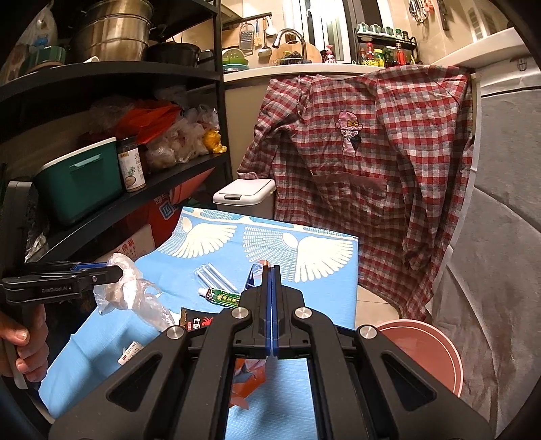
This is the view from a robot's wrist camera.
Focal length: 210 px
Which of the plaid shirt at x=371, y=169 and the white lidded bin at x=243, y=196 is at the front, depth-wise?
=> plaid shirt
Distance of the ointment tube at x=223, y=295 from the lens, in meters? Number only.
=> 0.351
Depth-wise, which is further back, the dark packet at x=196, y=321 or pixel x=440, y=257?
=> pixel x=440, y=257
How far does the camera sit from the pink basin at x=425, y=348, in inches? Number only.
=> 10.7
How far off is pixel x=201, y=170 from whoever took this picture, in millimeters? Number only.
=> 728
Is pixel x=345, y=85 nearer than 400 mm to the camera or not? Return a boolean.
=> false
